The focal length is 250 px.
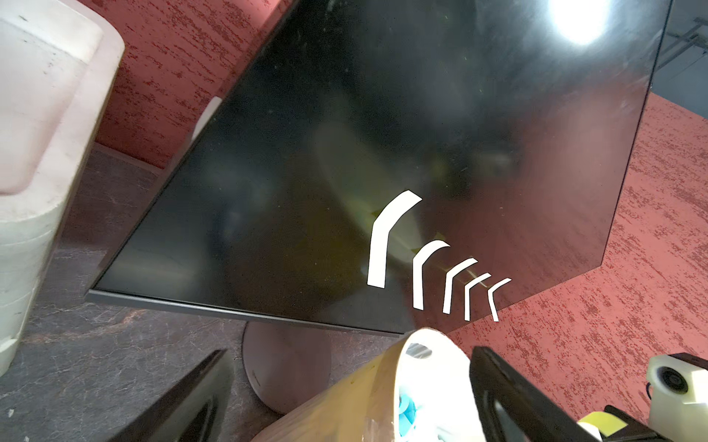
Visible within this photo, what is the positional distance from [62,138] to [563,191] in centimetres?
38.2

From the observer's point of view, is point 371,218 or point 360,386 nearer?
point 371,218

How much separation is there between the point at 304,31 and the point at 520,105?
121 mm

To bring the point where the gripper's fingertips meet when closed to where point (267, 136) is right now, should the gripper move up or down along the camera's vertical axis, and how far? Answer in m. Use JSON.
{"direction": "up", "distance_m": 0.087}

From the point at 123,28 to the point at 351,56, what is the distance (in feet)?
1.51

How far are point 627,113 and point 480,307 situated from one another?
368 millimetres

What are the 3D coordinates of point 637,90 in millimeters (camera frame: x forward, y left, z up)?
(151, -174, 74)

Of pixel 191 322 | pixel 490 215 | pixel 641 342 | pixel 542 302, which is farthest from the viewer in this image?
pixel 542 302

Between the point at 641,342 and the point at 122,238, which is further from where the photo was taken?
the point at 641,342

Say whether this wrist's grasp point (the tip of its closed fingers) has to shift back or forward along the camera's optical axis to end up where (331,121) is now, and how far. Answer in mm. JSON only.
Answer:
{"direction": "forward", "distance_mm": 25}

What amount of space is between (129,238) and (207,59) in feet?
1.26

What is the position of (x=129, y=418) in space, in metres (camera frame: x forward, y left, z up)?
(0.285, 0.256, -0.216)

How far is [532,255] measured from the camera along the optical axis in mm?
319

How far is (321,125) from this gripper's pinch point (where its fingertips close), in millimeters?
97

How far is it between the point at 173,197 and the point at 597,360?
3.042ft

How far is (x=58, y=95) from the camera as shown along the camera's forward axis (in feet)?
0.62

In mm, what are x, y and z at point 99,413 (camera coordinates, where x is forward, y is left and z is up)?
(272, 278, -201)

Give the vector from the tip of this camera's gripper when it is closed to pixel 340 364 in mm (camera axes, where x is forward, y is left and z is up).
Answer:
(462, 26, -256)

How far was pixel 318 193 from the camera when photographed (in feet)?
0.50

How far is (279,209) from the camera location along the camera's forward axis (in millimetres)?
155

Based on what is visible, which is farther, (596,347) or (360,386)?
(596,347)

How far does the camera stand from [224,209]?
0.473 ft

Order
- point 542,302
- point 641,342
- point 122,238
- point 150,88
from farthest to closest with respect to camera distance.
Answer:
point 542,302 > point 641,342 > point 150,88 > point 122,238

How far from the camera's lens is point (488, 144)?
15.5 cm

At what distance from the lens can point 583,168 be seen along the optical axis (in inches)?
7.93

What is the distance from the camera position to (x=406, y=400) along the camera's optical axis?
1.063 feet

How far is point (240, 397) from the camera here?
379 mm
